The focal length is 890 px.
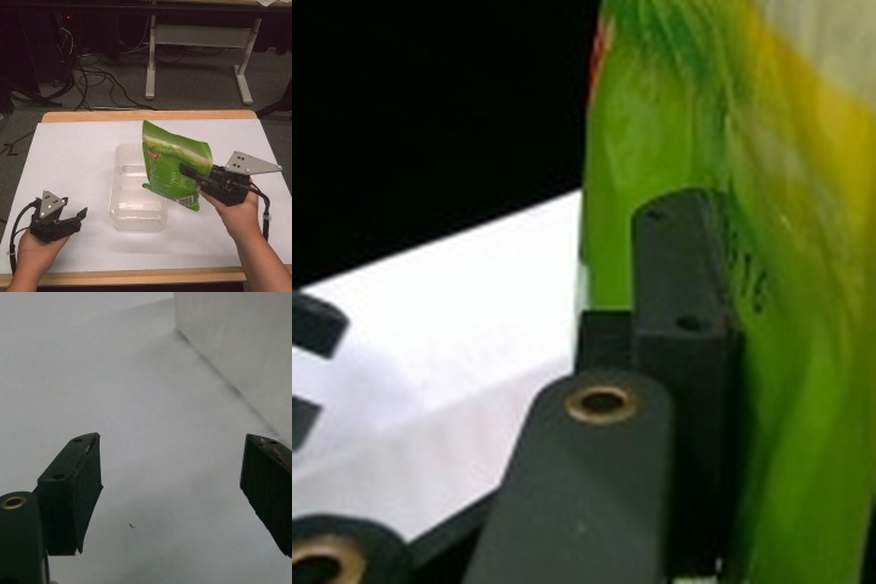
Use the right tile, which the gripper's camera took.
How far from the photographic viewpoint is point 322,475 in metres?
0.28

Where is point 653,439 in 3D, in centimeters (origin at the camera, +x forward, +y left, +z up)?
(7.0, -0.6, -1.1)

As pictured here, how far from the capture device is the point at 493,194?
1.26 m

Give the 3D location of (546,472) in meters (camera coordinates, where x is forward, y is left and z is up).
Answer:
(0.067, 0.003, -0.013)

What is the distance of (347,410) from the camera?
17.75 inches

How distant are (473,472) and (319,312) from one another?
122mm

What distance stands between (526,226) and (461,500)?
1.017 feet

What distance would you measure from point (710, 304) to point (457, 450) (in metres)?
0.23

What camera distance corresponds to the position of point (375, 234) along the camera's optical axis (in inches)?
47.88

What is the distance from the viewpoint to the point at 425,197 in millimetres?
1219

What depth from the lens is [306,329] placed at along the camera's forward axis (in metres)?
0.39

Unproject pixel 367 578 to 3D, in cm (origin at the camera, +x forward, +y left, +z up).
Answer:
(6.1, 1.4, -1.9)

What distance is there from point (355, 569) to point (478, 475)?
248 millimetres

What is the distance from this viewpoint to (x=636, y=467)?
0.218 feet

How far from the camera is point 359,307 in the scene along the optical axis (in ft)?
1.74

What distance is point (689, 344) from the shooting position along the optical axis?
8.1 cm
